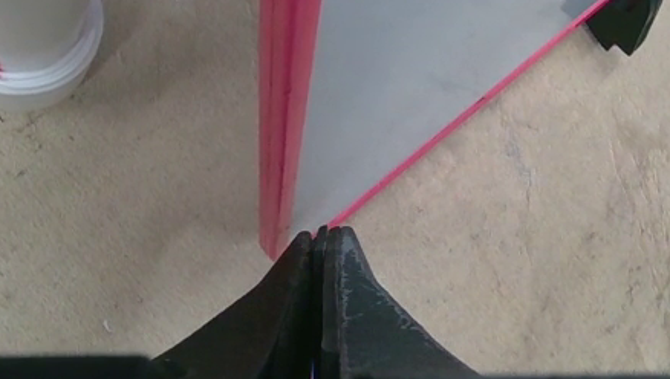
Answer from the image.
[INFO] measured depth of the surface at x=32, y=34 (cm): 10.5
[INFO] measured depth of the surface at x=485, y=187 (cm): 24.0
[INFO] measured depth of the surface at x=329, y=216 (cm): 21.3
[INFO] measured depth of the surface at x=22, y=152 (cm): 17.7
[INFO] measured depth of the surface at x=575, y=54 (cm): 26.1
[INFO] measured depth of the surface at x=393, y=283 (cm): 22.3
